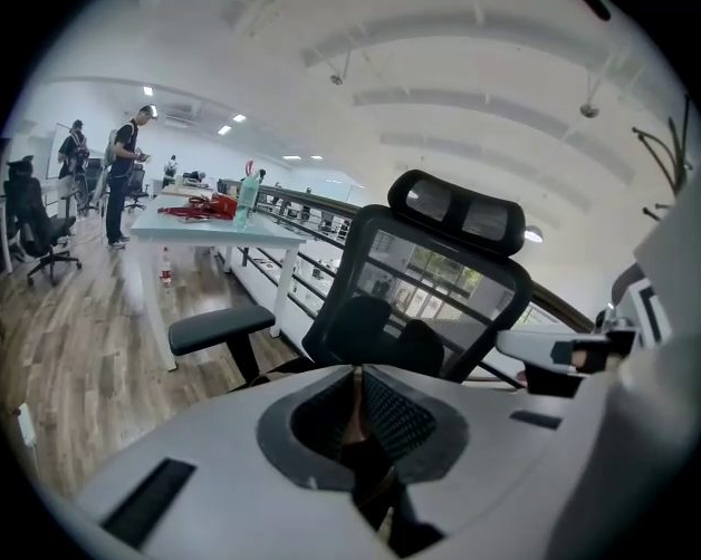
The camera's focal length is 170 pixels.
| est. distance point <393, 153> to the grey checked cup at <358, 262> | Not found |
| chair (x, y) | <442, 262> |
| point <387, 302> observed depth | 43cm |
